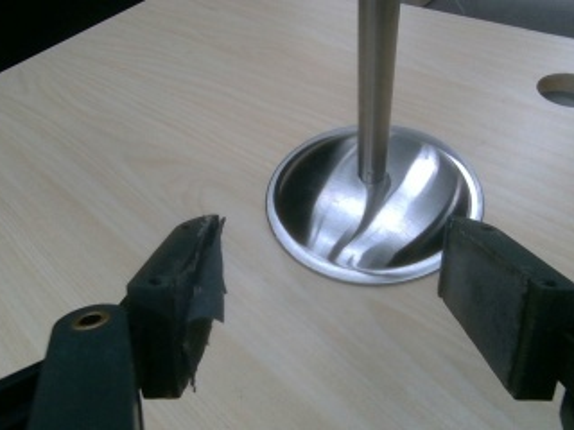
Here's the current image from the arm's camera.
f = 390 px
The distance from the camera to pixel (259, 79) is 15.1 in.
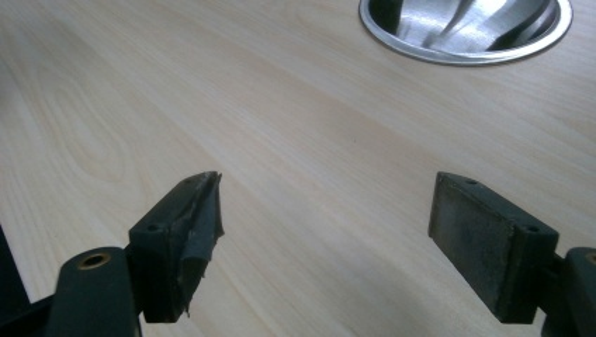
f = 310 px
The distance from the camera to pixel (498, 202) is 3.0 in.
